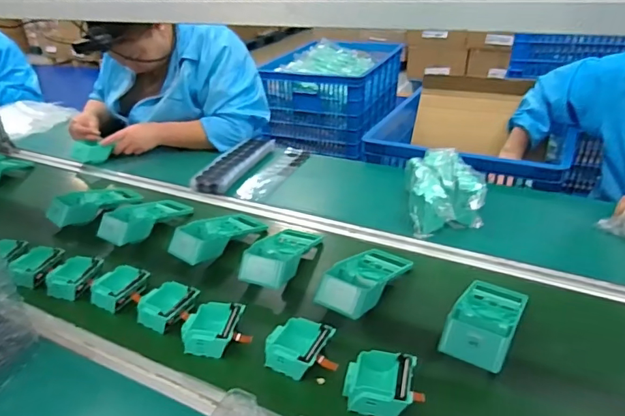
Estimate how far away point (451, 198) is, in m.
0.900
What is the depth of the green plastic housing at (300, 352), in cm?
63.0
